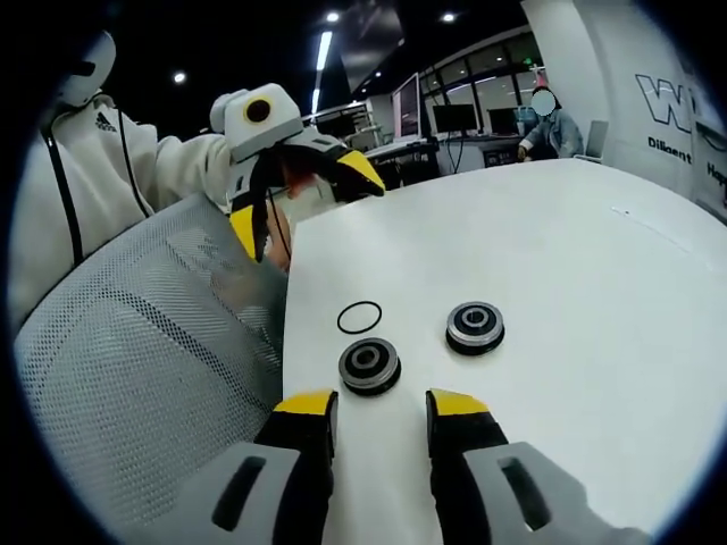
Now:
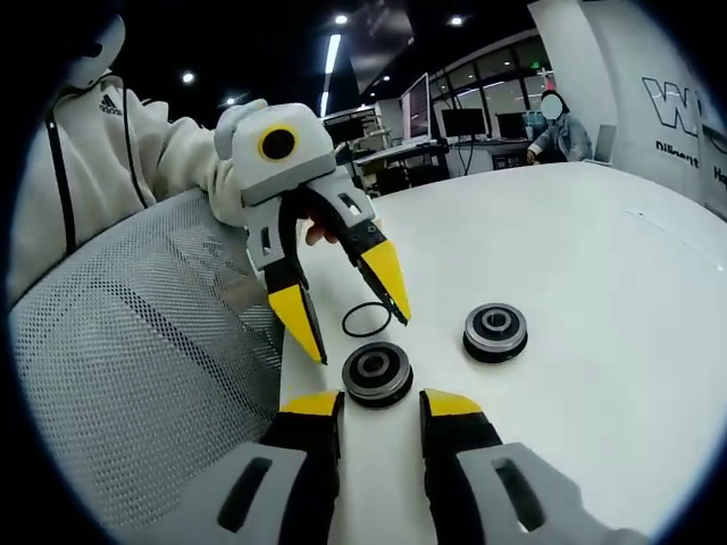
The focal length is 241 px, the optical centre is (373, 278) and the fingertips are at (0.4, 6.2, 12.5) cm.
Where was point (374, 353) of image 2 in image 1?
[366, 348]
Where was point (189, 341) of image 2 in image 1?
[197, 343]
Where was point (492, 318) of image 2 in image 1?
[471, 315]
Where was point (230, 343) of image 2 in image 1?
[231, 343]
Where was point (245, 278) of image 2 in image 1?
[242, 278]
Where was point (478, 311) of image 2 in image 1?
[459, 309]
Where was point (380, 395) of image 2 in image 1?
[372, 384]
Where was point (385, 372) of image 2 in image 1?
[376, 364]
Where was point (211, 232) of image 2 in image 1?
[208, 234]
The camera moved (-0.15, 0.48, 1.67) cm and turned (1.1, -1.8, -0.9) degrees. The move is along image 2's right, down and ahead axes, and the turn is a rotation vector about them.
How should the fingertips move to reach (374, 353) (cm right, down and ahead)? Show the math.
Match in image 1: (366, 348)
Lens distortion: small
Corrected for the turn = (366, 348) rotated by (-1.1, 1.8, 0.9) degrees = (372, 353)
Parallax in x = 372 - 374 = -2 px, too small to triangulate
Estimated depth ≈ 14.4 cm
Right of the camera = (x - centre x) × depth / focal length = (374 - 373) × 14.4 / 241 = 0.1 cm
Down from the camera = (y - centre y) × depth / focal length = (353 - 278) × 14.4 / 241 = 4.5 cm
Offset = (right, down, depth) - fingertips = (0.1, 4.5, 14.4) - (0.4, 6.2, 12.5) = (-0.3, -1.7, 1.9) cm
Between the fingers? no
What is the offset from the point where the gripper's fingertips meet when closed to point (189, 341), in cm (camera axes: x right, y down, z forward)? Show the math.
Match in image 1: (197, 343)
Lens distortion: too large to triangulate
Estimated depth ≈ 13.9 cm
Right of the camera ≈ -13.9 cm
Down from the camera ≈ 4.7 cm
Offset = (right, down, depth) - fingertips = (-13.9, 4.7, 13.9) - (0.4, 6.2, 12.5) = (-14.3, -1.5, 1.4) cm
Between the fingers? no
